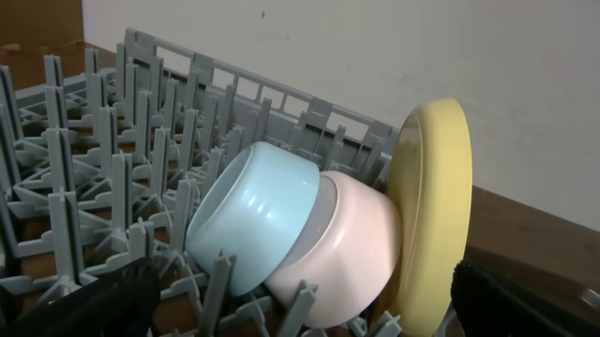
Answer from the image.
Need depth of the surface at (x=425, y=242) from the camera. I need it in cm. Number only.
16.4

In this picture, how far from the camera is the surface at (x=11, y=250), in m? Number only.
0.220

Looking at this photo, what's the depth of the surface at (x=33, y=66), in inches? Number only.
18.8

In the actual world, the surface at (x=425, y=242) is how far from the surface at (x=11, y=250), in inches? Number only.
11.2

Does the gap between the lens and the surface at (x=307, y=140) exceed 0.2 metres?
Yes

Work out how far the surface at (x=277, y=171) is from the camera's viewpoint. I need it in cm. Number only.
20.7

